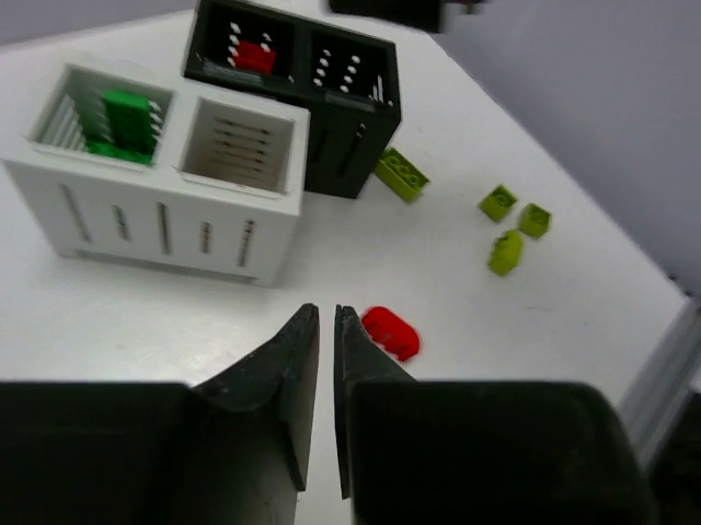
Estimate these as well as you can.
Which side of the image would the green lego at (395, 170) move toward on its way to the white container at (215, 205), the left or the right?
[A] right [B] left
Answer: [B] left
Would you say the black container at (334, 71) or the red lego at (386, 327) is closer to the gripper's fingertips?
[A] the black container [B] the red lego
Answer: [B] the red lego
Would the fingertips stop short of the white container at (215, 205) with the gripper advancing 11 in?
[A] Yes [B] No
Answer: [B] No
Would a robot that picked up the green lego at (395, 170) and carried it to the white container at (215, 205) need to move it farther from the camera or closer to the camera?
[A] closer [B] farther
Answer: [A] closer
To get to the black container at (334, 71), what vertical direction in the photo does the white container at (215, 205) need to move in?
[A] down [B] up
Answer: [B] up
